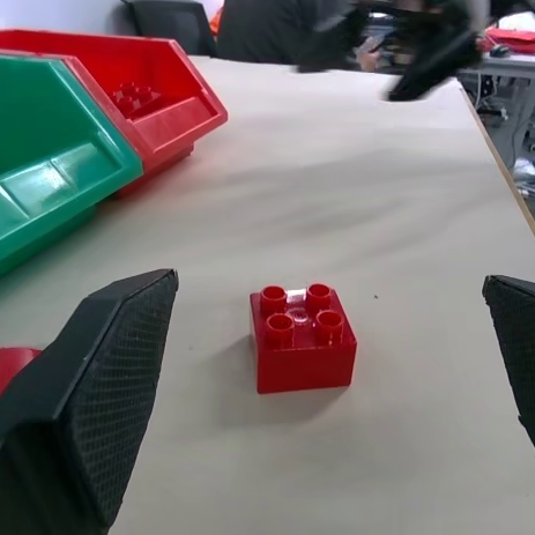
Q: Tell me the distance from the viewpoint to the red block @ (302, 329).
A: 15.4cm.
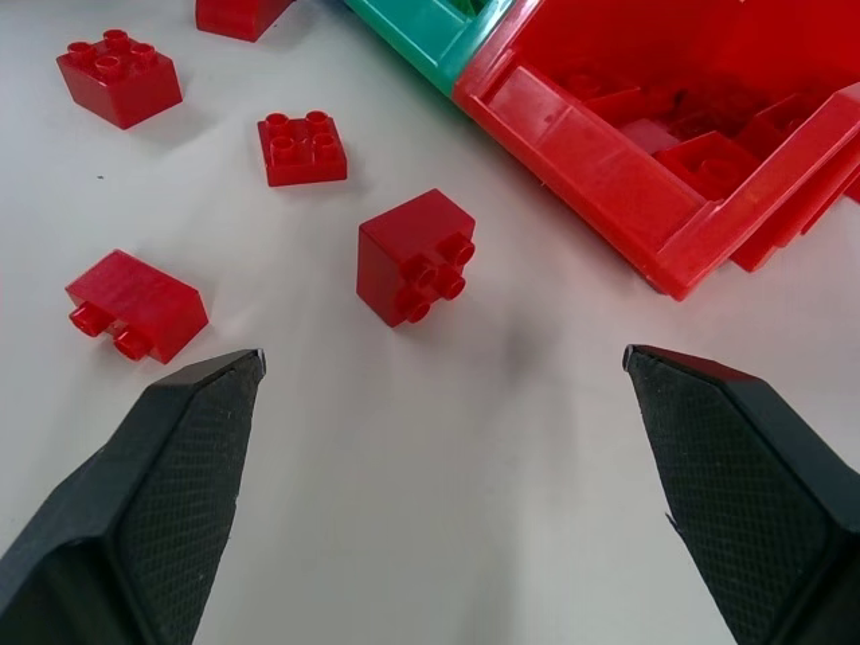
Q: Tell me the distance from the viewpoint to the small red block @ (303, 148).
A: 21.9cm.
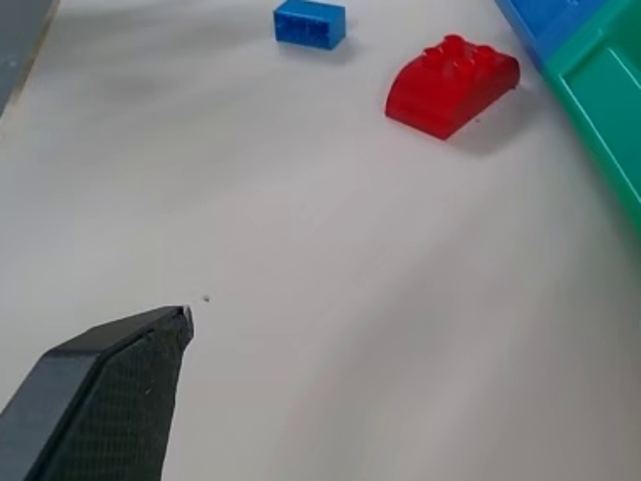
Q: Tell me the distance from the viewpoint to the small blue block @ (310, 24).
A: 32.8cm.
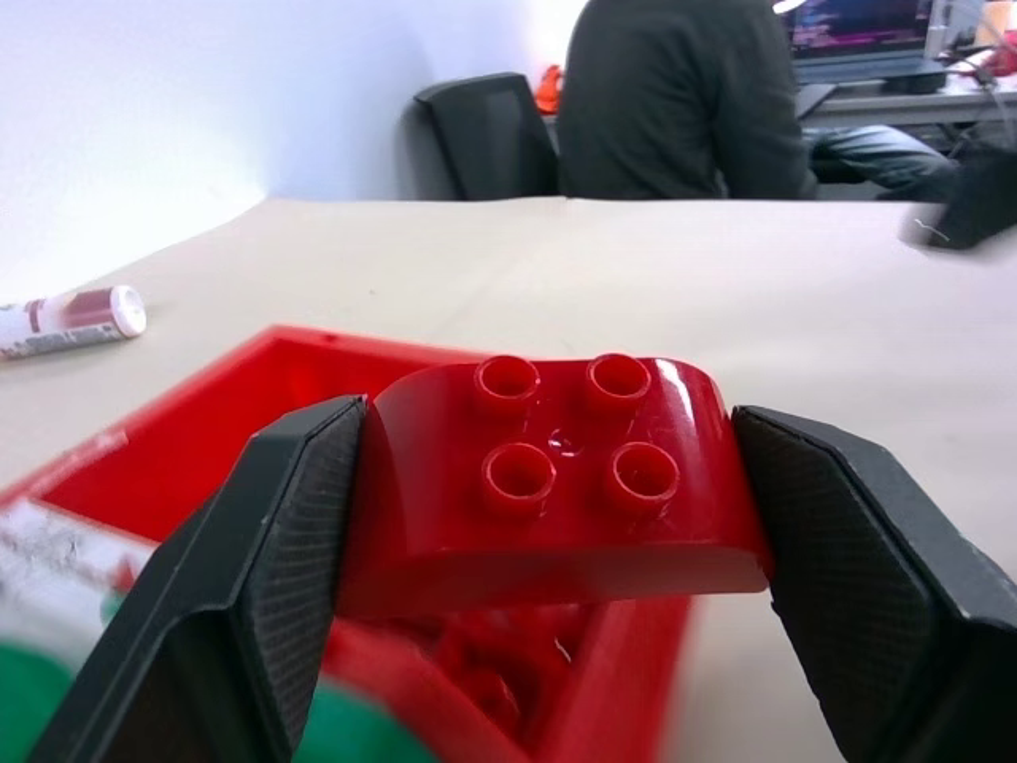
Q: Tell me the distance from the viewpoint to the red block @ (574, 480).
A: 8.2cm.
